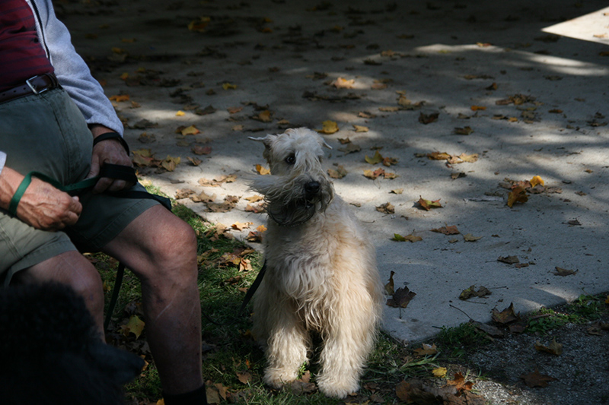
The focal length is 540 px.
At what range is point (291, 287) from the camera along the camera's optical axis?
2744 mm

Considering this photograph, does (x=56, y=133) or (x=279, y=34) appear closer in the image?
(x=56, y=133)

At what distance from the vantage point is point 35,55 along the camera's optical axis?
227cm

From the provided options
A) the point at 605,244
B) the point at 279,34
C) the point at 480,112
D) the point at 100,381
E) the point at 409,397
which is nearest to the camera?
the point at 100,381

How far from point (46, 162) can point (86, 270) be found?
509 mm

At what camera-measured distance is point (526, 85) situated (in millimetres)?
7379

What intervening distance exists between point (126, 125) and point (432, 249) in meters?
4.03

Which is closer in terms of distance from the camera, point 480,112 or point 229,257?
point 229,257

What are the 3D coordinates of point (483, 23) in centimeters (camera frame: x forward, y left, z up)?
(1090, -361, 362)

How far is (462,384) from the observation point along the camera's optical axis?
8.85 ft

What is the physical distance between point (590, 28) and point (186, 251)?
33.3 ft

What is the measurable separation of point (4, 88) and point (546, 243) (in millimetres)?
3585

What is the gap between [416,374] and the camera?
2.82 meters

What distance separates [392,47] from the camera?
954 centimetres

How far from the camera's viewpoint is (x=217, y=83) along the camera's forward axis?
789 cm

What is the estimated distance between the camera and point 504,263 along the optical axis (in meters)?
3.79

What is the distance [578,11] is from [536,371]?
34.3 feet

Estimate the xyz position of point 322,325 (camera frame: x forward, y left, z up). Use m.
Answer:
(2.93, -0.10, -0.67)

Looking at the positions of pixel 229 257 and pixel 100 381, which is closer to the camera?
pixel 100 381

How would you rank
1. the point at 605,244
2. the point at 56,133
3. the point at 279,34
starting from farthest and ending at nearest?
the point at 279,34, the point at 605,244, the point at 56,133

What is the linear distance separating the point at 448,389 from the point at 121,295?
2.12 meters

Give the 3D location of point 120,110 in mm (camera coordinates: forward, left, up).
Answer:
(6840, 2336, 1171)

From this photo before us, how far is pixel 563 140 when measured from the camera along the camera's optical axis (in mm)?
5723
